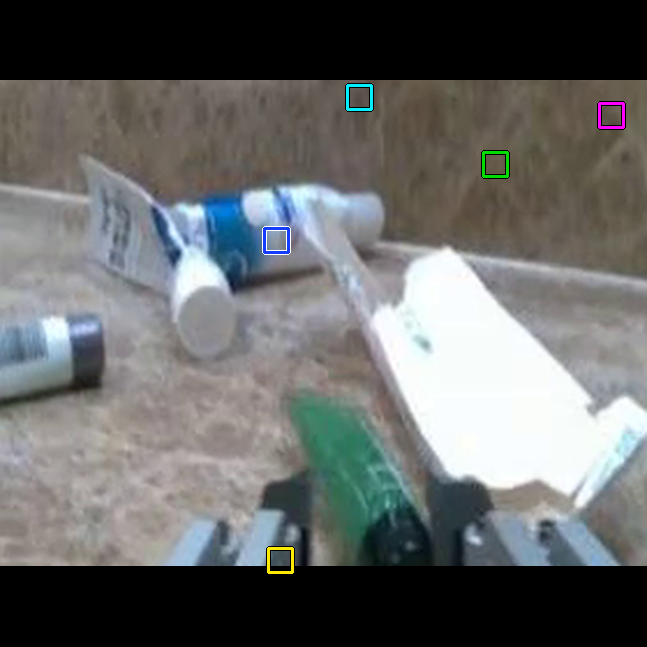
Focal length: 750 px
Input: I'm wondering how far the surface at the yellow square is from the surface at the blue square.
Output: 28.6 centimetres
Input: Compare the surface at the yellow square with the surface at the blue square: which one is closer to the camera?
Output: The surface at the yellow square
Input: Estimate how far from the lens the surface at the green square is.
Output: 48.4 centimetres
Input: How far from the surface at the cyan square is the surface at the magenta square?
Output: 16.0 centimetres
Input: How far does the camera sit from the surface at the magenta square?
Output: 46.0 centimetres
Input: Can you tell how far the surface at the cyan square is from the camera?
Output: 49.6 centimetres
